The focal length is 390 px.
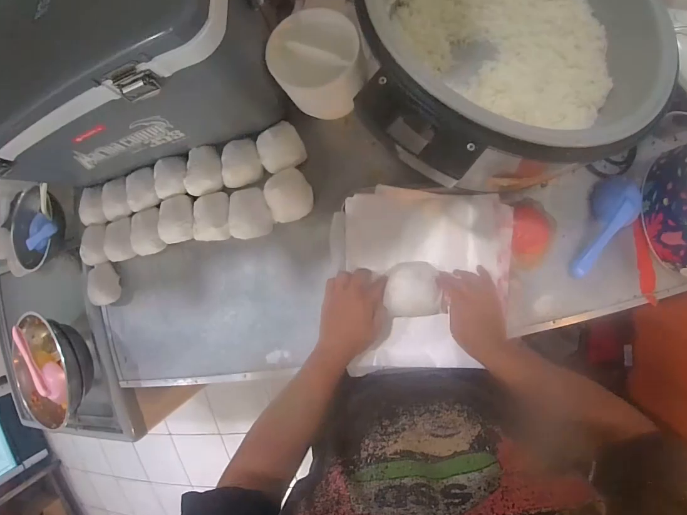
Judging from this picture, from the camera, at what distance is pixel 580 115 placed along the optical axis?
1.366ft

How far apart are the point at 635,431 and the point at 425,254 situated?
419mm

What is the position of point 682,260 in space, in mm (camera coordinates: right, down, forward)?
(565, 4, 459)

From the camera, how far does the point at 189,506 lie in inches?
13.07

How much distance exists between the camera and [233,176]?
0.629 meters

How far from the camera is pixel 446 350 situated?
0.598 meters

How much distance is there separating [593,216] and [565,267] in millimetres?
113

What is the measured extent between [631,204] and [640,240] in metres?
0.092

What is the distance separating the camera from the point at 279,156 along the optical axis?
2.020ft

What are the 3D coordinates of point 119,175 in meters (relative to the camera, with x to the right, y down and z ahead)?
(-0.444, -0.154, 0.644)

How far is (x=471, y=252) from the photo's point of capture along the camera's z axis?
23.56 inches

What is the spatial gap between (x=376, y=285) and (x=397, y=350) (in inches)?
4.75

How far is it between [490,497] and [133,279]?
72.3 cm

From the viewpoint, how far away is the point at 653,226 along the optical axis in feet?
1.646

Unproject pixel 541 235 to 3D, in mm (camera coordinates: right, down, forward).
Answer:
(318, -36, 562)

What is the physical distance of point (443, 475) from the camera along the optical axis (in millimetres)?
272

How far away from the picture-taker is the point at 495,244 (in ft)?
1.904
